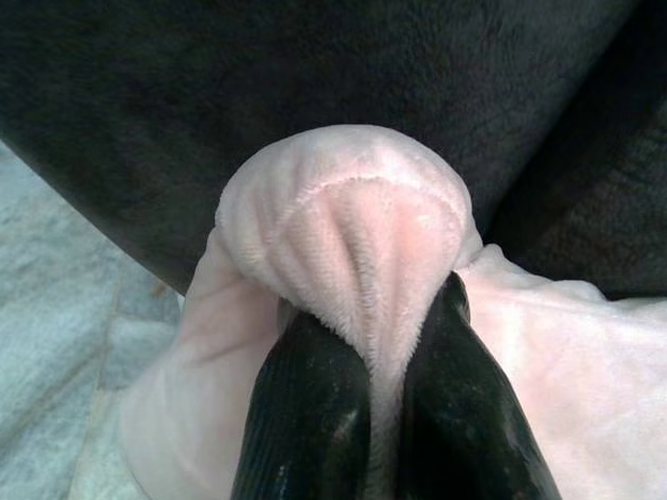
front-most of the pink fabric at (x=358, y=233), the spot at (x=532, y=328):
the pink fabric at (x=358, y=233)
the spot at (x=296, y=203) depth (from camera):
6.6 cm
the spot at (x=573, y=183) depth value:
14.8 cm
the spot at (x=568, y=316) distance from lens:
12.0 cm
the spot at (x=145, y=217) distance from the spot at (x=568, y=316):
17.7 cm
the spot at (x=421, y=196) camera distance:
6.6 cm
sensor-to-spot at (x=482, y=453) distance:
5.3 cm
